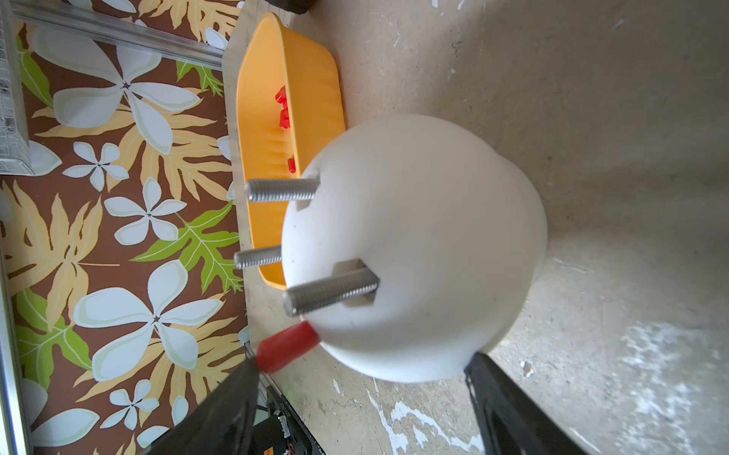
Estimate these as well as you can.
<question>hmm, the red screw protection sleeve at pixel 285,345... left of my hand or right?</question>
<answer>left</answer>
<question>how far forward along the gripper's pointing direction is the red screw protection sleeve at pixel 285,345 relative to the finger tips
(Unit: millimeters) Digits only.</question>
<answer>5</answer>
